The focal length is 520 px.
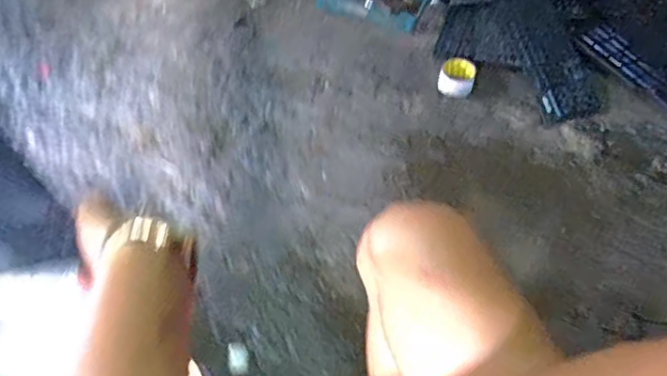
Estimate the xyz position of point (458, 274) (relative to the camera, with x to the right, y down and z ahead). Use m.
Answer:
(0.106, 0.074, 0.444)

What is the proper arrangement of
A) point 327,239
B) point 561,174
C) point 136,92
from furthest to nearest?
point 136,92
point 561,174
point 327,239

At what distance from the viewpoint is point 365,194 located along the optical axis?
108.4cm

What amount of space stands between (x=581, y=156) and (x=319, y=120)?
0.584 metres

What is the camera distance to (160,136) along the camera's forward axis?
1176 mm

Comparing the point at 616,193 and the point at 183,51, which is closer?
the point at 616,193

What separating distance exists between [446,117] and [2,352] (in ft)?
3.279

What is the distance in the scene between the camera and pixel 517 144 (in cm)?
117.5

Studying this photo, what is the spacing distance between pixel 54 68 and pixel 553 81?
1244 millimetres

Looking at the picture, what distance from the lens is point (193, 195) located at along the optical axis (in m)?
1.074

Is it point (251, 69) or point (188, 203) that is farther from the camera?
point (251, 69)

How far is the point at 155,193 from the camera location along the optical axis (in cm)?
107.1

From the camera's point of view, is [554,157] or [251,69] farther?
[251,69]

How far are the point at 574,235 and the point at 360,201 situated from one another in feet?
1.417

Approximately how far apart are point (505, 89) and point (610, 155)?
0.919ft

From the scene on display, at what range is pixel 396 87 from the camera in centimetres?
128.8

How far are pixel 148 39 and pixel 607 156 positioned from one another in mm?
1159

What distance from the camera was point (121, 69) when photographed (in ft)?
4.349

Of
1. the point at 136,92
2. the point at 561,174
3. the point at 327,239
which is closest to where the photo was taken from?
the point at 327,239

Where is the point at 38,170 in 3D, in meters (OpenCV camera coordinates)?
(-0.654, -0.039, 1.163)

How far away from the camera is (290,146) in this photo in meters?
1.151

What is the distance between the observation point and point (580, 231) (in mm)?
1046

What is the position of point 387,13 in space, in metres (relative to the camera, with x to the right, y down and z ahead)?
(0.142, -0.459, 1.380)
